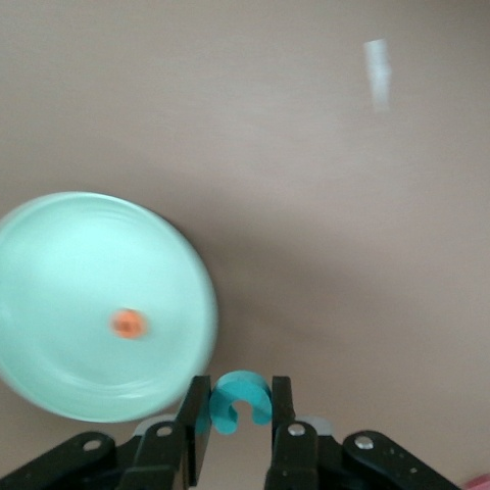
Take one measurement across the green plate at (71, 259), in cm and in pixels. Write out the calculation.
Physical size: about 19.4 cm
Edges: (92, 193), (92, 421)
Size in pixels = 421 - 193 = 228 px
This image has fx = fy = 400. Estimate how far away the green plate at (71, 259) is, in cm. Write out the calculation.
Depth = focal length * physical size / size in pixels = 400 * 19.4 / 228 = 34.0 cm
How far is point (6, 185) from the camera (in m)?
0.331
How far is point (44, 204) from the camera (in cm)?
31.4
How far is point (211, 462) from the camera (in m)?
0.371
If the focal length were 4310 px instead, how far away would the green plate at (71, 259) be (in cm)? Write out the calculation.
Depth = focal length * physical size / size in pixels = 4310 * 19.4 / 228 = 366.7 cm
